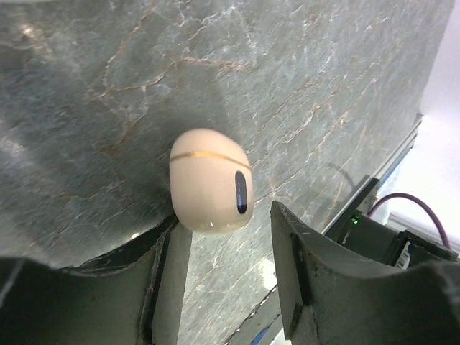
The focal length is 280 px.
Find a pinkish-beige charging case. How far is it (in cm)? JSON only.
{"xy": [210, 169], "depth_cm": 10.9}
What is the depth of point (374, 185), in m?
0.43
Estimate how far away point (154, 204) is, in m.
0.13
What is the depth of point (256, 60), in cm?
14.6
